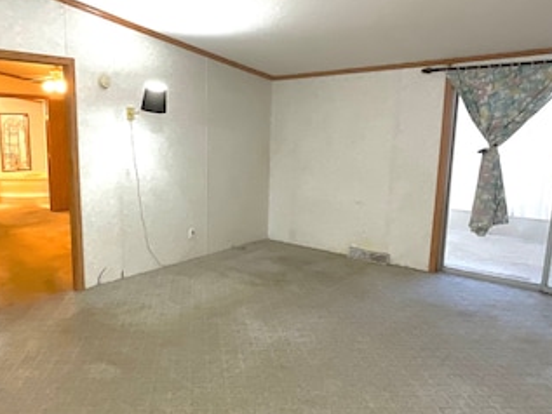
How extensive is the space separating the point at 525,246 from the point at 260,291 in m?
3.69

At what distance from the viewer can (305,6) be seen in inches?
133

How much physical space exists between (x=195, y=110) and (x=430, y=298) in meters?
2.85

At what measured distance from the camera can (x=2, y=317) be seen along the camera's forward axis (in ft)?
9.86

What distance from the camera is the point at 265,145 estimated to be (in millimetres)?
5785

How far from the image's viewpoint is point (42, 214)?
274 inches

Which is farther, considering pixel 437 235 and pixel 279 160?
pixel 279 160

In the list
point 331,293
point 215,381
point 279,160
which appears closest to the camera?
point 215,381

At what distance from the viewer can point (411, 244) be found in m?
4.99

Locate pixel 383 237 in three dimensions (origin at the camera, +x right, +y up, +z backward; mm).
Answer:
(1082, -334, -5133)

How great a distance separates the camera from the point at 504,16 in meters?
3.52

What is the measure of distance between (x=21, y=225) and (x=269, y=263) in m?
4.03

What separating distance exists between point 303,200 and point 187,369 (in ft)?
11.0

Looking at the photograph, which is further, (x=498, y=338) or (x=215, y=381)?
(x=498, y=338)

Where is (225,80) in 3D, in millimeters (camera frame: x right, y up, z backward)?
(-627, 1428, -4984)

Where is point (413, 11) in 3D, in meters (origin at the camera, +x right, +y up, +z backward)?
(0.93, 1.41, -3.47)

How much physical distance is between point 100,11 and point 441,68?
321 cm

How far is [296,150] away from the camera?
18.5 ft

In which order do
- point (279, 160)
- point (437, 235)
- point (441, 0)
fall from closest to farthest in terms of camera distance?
point (441, 0) < point (437, 235) < point (279, 160)

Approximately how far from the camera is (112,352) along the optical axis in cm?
269

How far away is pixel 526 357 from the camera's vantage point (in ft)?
10.4

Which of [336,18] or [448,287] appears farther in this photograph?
[448,287]

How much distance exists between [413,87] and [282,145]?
5.38ft
